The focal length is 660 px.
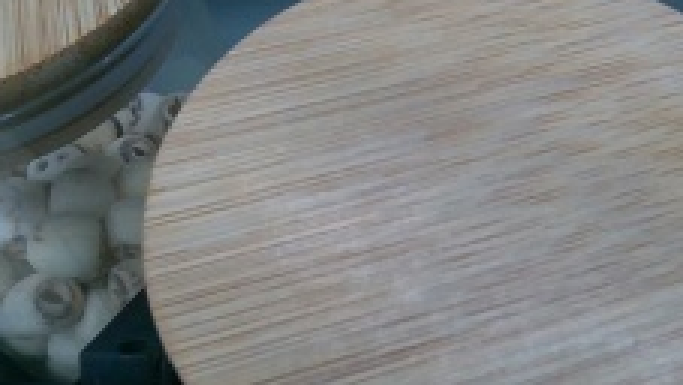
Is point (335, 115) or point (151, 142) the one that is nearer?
point (335, 115)

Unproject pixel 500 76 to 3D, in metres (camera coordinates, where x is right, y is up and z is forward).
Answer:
(0.016, 0.012, 0.065)

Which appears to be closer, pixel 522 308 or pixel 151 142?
pixel 522 308

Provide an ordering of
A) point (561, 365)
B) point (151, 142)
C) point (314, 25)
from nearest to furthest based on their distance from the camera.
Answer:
point (561, 365), point (314, 25), point (151, 142)

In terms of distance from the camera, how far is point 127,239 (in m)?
0.104

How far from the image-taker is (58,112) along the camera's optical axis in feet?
0.270

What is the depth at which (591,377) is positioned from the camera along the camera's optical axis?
47 millimetres

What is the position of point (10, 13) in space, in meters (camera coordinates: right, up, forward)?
(-0.037, 0.020, 0.080)

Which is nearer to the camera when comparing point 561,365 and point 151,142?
point 561,365

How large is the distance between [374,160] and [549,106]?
0.018 metres

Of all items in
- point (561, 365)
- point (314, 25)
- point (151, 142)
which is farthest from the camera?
point (151, 142)

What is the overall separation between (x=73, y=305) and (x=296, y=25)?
0.070 meters

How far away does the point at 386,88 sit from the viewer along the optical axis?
0.215 ft

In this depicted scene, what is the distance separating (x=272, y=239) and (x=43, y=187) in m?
0.047

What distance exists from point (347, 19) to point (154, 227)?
0.030m

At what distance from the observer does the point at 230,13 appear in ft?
0.703

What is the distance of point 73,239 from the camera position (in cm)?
10.0

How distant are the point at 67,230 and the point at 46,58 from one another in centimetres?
3.1

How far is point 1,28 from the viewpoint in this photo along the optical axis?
79mm

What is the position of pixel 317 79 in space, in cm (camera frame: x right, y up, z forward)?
(-0.2, 1.1, 6.7)

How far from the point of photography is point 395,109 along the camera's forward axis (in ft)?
0.210

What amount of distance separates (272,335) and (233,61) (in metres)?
0.031

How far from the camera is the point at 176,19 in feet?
0.302
